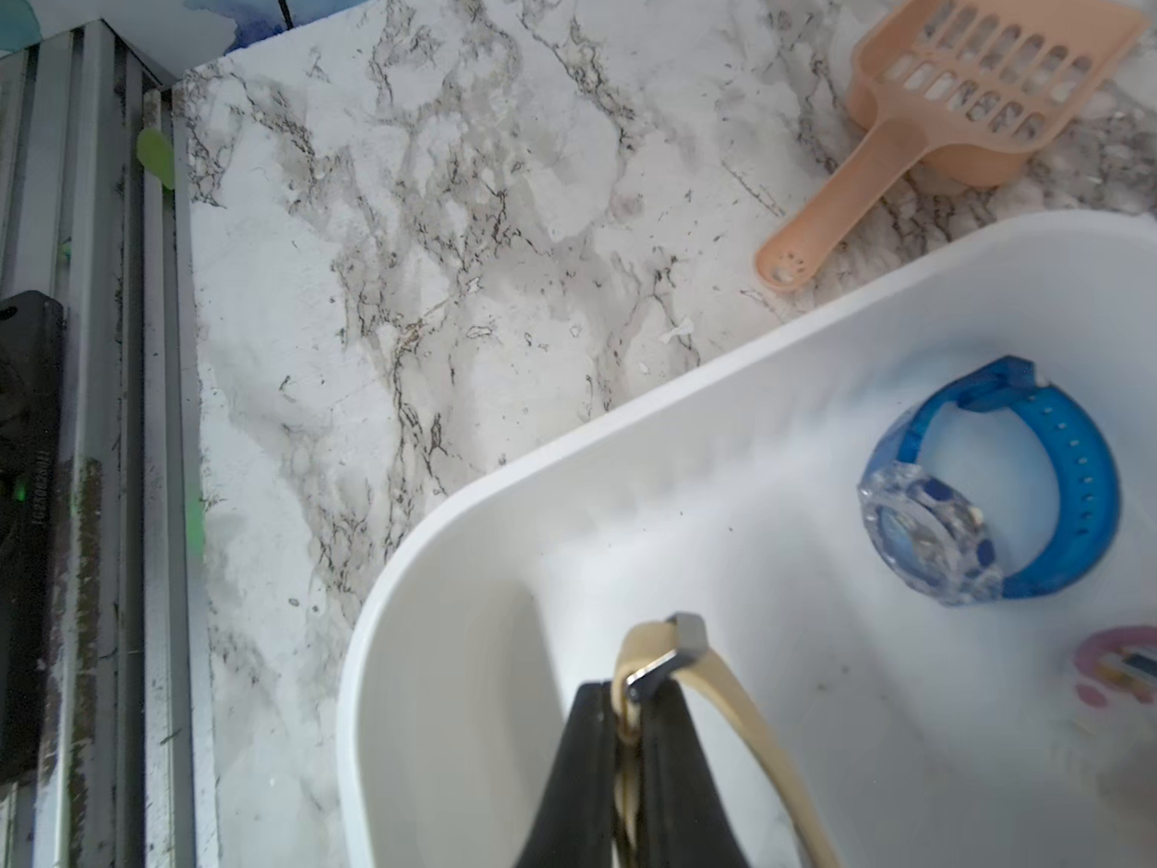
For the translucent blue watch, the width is 7.6 centimetres.
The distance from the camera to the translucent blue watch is 14.1 centimetres.
